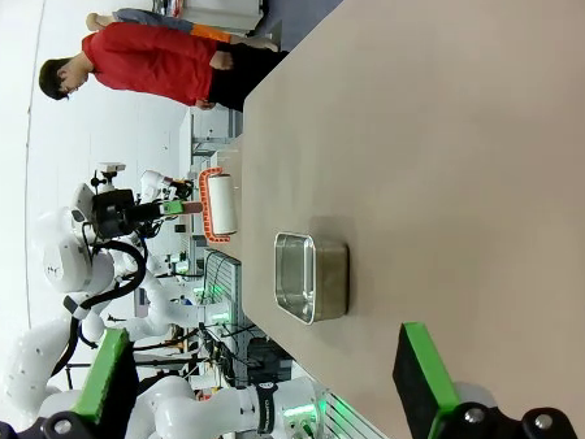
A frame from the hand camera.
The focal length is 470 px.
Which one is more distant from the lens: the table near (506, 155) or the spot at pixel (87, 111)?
The spot at pixel (87, 111), I'd say.
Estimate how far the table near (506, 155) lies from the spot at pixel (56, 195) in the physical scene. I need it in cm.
Best guess: 450 centimetres.
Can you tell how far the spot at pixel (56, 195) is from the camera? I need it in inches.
It's 163 inches away.
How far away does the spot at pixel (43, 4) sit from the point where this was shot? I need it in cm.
The depth is 403 centimetres.
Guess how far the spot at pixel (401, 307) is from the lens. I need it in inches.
Roughly 21 inches.
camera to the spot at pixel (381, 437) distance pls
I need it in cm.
It's 83 centimetres away.
